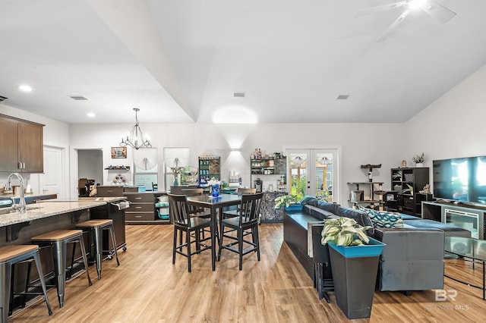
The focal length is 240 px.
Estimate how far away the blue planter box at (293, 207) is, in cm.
419.5
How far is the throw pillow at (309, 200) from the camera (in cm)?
433.2
